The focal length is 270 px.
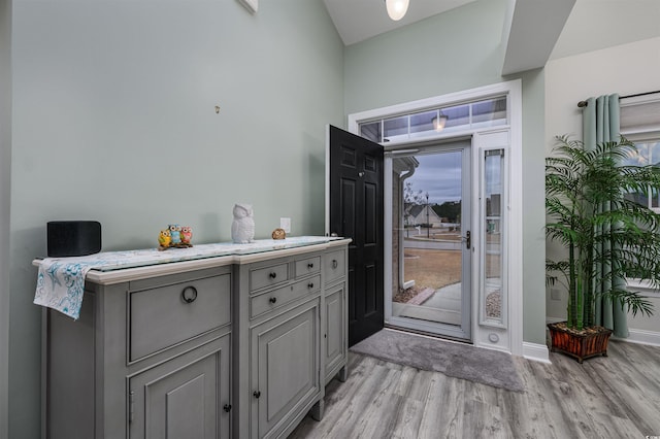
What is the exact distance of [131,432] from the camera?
825mm

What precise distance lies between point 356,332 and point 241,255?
6.41 feet

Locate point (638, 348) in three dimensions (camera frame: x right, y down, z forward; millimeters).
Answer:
(2942, 1233, 2562)

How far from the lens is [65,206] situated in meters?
1.08

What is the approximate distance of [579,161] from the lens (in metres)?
2.55

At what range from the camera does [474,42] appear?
2684 mm

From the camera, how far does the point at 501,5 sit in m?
2.57

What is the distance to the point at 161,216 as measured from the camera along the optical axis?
1.40 m

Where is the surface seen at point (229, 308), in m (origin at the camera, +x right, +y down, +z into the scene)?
(-0.43, 0.38, 1.14)

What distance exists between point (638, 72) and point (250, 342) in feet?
13.9

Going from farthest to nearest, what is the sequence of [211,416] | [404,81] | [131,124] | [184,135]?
[404,81], [184,135], [131,124], [211,416]

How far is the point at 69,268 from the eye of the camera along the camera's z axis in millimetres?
806

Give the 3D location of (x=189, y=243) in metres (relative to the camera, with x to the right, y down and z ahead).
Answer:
(-0.70, 0.12, 1.34)

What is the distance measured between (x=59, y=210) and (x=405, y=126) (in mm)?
2989

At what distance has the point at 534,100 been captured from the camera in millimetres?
2455

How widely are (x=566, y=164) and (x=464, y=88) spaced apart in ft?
4.23

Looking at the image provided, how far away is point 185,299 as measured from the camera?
966 mm

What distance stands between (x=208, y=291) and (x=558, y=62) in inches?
161

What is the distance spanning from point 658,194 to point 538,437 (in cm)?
286

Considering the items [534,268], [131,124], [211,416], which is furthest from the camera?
[534,268]

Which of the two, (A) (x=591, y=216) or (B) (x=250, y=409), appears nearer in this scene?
(B) (x=250, y=409)

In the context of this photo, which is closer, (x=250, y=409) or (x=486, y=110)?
(x=250, y=409)

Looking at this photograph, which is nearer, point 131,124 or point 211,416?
point 211,416
